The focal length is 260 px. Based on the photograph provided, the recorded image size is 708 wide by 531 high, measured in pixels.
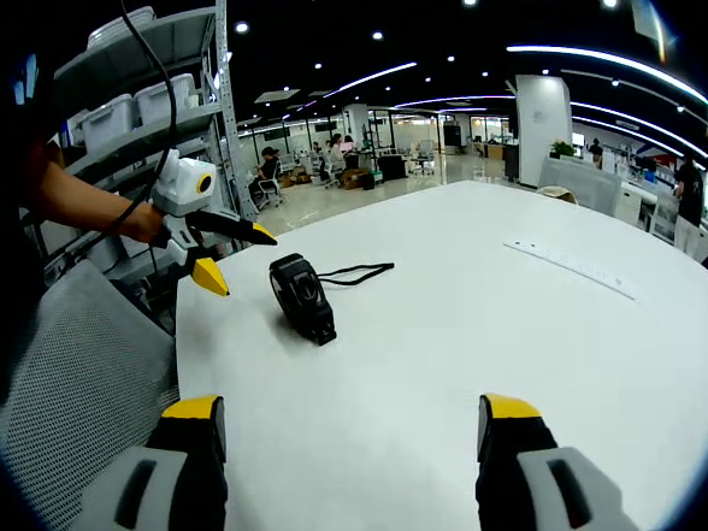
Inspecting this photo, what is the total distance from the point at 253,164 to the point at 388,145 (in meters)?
3.186

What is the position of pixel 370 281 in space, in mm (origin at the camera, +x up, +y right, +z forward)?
(-23, 24, 379)

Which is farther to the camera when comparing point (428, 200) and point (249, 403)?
point (428, 200)

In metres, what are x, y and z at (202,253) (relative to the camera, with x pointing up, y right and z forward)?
(0.015, -0.164, 0.243)

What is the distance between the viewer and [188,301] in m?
0.406

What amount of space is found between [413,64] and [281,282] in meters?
5.530

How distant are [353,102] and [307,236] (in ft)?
21.560

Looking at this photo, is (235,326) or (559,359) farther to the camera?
(235,326)

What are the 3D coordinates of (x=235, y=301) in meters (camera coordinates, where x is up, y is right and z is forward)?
(-0.057, -0.194, 0.382)

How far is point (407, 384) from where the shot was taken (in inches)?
8.32

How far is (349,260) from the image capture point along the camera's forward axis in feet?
1.472

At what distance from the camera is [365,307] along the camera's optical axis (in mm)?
325

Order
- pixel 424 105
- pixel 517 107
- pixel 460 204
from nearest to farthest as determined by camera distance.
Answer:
pixel 460 204, pixel 517 107, pixel 424 105

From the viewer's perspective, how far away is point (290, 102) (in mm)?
5235

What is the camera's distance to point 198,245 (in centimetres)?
24.6

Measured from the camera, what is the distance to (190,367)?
0.841 feet

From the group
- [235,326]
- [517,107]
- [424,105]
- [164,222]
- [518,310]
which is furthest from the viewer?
[424,105]

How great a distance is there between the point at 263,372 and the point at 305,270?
122 mm

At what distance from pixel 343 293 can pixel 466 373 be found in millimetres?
204

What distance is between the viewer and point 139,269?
0.767 meters

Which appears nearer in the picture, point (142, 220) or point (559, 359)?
point (559, 359)

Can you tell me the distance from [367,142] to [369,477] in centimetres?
587.8

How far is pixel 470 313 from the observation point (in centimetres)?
28.3
